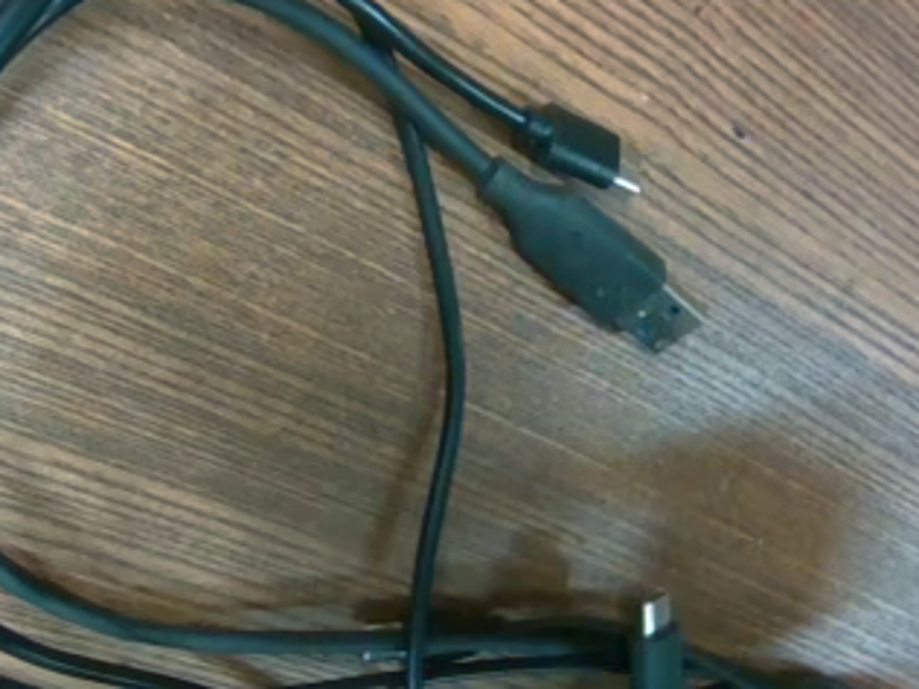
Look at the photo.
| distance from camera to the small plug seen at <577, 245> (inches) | 7 |
